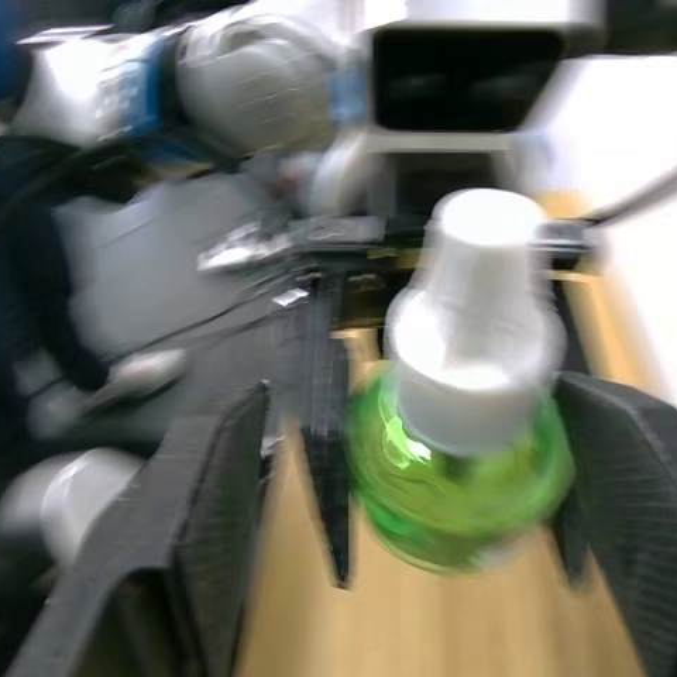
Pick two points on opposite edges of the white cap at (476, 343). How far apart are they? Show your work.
Actual size: about 4.2 cm
Opposite edges: (455, 193), (492, 450)
Size in pixels = sqrt((492 - 455)^2 + (450 - 193)^2) = 260 px
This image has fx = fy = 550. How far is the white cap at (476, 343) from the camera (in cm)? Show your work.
Distance from the camera = focal length * actual size / size in pixels = 550 * 4.2 / 260 = 8.9 cm
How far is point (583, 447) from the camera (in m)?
0.091
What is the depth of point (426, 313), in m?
0.089
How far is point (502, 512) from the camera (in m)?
0.100
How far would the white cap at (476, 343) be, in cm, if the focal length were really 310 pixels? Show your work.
Distance from the camera = focal length * actual size / size in pixels = 310 * 4.2 / 260 = 5.0 cm
